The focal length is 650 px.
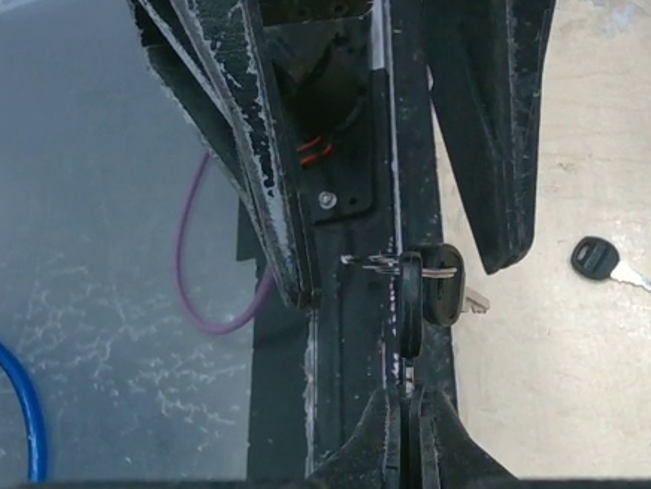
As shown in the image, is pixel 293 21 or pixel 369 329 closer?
pixel 293 21

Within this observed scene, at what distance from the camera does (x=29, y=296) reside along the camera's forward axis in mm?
607

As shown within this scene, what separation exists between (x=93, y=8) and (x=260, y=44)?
69.7 cm

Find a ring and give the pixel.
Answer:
(438, 272)

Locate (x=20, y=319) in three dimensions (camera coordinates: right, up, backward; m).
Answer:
(-0.260, -0.065, -0.602)

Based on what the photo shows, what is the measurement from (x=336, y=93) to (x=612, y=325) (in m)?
0.257

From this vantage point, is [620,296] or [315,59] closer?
[620,296]

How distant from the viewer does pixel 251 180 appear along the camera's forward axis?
13.1 centimetres

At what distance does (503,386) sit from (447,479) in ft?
1.091

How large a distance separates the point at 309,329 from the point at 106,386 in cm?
17.8

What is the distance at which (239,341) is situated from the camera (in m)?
0.486

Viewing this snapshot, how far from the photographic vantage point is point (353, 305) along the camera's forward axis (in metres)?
0.459

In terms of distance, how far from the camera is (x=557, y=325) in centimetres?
39.1

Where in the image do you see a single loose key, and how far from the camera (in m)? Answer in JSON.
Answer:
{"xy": [615, 265], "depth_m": 0.384}

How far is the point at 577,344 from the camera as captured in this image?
38.1 cm

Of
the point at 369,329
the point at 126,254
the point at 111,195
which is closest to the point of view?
the point at 369,329

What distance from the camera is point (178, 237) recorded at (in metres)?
0.554

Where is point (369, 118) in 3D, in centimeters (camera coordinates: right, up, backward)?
(3.6, 9.7, -50.8)

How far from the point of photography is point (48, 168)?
2.184 feet
